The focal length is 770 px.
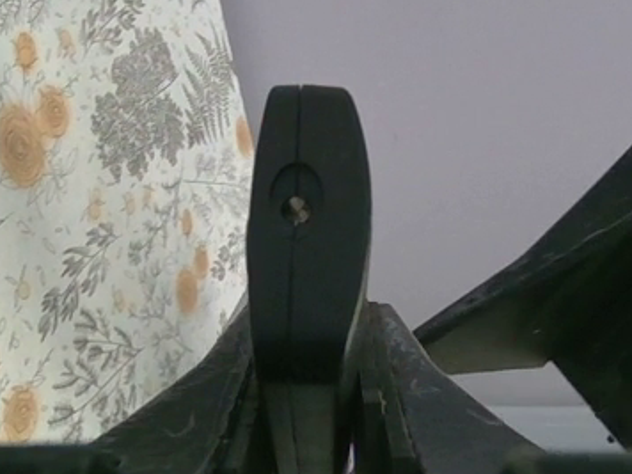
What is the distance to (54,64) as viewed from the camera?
0.452 metres

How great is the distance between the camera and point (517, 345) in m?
0.209

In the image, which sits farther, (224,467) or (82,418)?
(82,418)

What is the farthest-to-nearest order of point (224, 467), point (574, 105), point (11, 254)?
point (574, 105)
point (11, 254)
point (224, 467)

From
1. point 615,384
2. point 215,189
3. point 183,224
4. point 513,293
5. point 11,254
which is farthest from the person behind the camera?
point 215,189

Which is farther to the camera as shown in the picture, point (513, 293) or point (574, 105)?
point (574, 105)

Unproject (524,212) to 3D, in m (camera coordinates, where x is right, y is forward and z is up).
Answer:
(0.220, 0.798, 0.026)

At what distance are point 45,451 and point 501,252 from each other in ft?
2.682

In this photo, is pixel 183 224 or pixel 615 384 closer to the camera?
pixel 615 384

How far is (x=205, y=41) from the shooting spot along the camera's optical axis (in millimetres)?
690

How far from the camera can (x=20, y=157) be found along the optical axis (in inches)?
16.35

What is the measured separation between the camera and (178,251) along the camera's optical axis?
1.962 ft

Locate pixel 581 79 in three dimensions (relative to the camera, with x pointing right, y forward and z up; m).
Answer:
(0.257, 0.726, 0.153)

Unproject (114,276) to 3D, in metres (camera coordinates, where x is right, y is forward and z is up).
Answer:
(-0.130, 0.499, -0.025)

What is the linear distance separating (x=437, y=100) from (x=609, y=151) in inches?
7.05

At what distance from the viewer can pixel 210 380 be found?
0.099 metres

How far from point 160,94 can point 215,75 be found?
0.130 meters

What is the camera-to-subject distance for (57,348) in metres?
0.433

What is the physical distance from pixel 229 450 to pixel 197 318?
1.812 feet

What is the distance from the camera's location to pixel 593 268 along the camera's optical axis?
20.0 cm

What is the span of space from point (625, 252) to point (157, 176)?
1.389 feet

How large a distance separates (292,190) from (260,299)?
0.013 m

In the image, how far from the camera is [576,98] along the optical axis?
0.735 m
